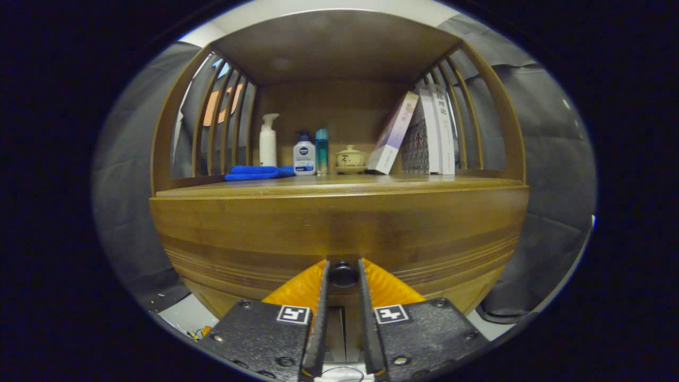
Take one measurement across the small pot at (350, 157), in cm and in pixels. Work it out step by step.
Actual size ≈ 7.2 cm
Edge pixels: (336, 155), (364, 155)
Apparent size = 364 - 336 = 28 px
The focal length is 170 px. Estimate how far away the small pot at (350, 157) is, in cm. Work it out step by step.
Distance = focal length × actual size / apparent size = 170 × 7.2 / 28 = 43.7 cm
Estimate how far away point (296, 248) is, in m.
0.141
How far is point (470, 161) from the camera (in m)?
0.290
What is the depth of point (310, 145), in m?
0.445
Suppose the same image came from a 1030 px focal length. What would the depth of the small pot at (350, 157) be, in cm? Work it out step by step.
Distance = focal length × actual size / apparent size = 1030 × 7.2 / 28 = 264.9 cm
